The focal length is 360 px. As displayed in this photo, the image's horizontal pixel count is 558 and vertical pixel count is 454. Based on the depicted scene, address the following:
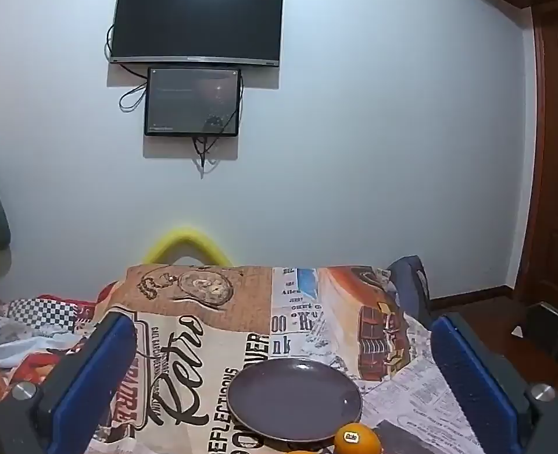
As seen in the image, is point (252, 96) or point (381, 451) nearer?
point (381, 451)

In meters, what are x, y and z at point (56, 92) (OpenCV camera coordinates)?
(-0.989, -0.579, 1.277)

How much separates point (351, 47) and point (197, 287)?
1352mm

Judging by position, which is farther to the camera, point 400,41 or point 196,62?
point 400,41

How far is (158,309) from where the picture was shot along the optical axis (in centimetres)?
69.1

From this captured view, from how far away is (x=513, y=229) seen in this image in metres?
2.068

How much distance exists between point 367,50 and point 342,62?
0.156 metres

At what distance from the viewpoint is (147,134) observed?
4.495ft

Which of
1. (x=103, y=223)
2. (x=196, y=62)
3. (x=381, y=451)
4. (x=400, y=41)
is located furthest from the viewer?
(x=400, y=41)

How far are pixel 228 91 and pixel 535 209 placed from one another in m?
1.996

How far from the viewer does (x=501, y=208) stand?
199.6 centimetres

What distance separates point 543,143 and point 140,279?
2.333 meters

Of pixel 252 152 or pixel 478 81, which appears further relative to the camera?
pixel 478 81

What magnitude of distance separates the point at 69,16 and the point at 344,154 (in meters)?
1.469

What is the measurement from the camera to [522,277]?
2.016 m

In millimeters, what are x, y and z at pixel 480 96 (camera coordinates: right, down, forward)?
(1189, -761, 1770)

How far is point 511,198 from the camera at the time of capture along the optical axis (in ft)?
6.553

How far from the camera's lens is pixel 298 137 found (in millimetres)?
1583

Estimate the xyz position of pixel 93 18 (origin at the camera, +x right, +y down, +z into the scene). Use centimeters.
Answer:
(-83.1, -91.1, 123.7)

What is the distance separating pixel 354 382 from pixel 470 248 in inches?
71.79

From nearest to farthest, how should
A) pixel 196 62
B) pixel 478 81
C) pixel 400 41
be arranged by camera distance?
pixel 196 62 < pixel 400 41 < pixel 478 81

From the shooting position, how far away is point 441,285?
199.8 cm

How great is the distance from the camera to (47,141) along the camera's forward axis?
1.315m
